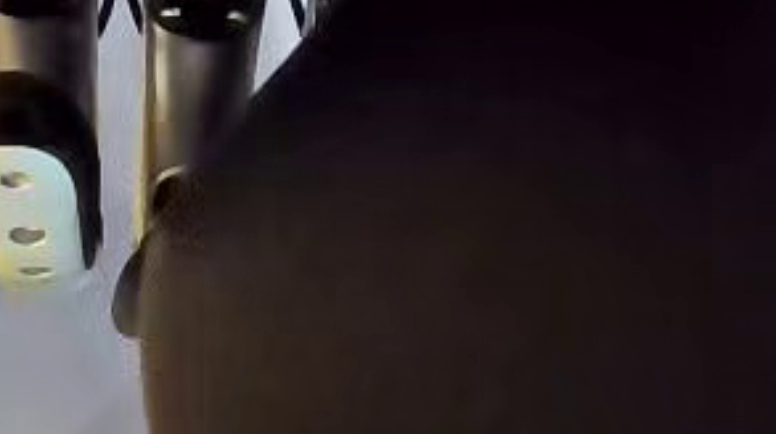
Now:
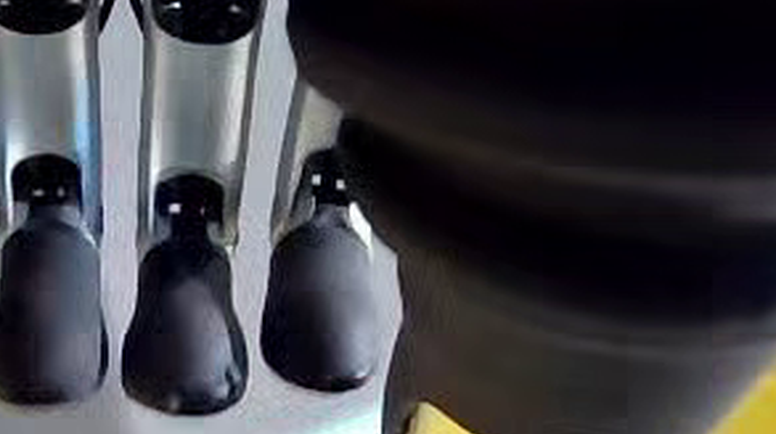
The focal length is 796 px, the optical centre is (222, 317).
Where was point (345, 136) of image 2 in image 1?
on the gripper
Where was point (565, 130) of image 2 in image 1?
on the gripper
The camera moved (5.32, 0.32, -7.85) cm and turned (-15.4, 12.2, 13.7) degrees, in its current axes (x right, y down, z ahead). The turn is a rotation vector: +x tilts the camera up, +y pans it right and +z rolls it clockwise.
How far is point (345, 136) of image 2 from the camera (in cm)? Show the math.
In image 1: it moves with the camera, so can't triangulate
Depth by eye ≈ 8.6 cm
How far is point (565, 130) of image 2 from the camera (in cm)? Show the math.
In image 1: it moves with the camera, so can't triangulate
Depth by eye ≈ 5.6 cm
